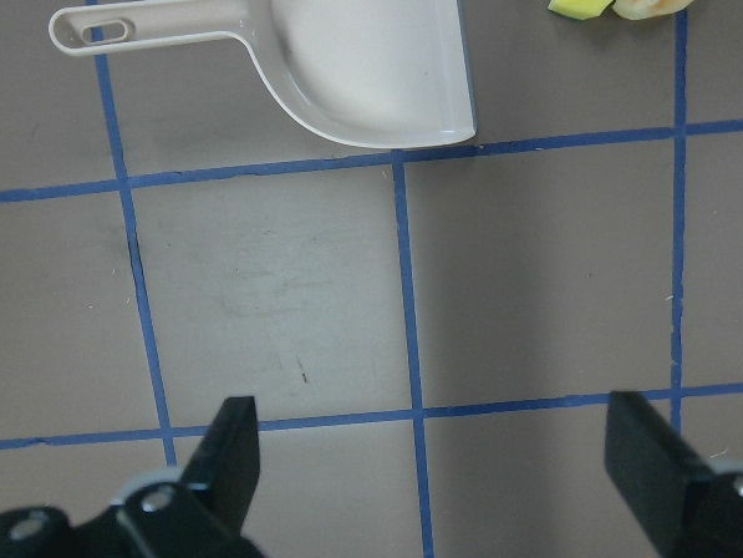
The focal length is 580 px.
Where is the dustpan left-right relative to the gripper fingers, and how far?
a) left by 5.0 centimetres
b) right by 5.0 centimetres
a)
Along the approach direction, how far is the dustpan past the fingertips?
a) 70.2 centimetres
b) 35.3 centimetres
b)
